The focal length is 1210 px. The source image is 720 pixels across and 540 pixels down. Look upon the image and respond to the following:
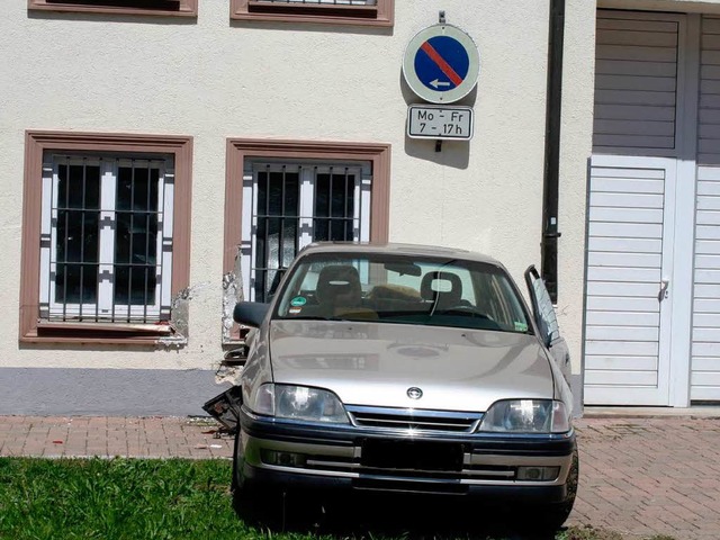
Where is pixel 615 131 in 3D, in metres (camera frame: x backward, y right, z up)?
(-11.41, 2.42, 1.32)

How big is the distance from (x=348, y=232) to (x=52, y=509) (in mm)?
4784

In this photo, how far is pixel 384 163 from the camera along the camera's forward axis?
10.5 metres

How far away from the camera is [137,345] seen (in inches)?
406

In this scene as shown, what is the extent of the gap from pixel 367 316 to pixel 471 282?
78 centimetres

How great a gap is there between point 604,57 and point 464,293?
186 inches

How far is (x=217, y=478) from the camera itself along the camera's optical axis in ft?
24.5

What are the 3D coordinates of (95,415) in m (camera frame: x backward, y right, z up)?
(-10.28, -2.26, -1.24)

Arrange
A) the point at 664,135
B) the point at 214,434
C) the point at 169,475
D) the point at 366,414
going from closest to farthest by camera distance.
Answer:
1. the point at 366,414
2. the point at 169,475
3. the point at 214,434
4. the point at 664,135

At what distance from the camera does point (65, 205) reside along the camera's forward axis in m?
10.4

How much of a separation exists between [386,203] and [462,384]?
4612 millimetres

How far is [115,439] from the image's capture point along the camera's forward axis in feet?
30.1

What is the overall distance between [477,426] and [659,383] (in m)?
5.91

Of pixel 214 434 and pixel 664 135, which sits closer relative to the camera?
pixel 214 434

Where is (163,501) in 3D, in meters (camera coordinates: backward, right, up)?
(-6.78, -1.10, -1.30)

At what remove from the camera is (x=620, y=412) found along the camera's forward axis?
11242 mm

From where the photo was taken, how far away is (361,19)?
413 inches

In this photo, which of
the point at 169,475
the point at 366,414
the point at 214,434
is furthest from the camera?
the point at 214,434

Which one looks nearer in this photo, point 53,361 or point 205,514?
point 205,514

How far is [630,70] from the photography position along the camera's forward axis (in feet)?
37.4

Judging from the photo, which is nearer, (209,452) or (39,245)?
(209,452)

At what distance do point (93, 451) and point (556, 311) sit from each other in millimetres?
4336

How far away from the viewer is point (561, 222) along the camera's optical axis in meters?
10.8
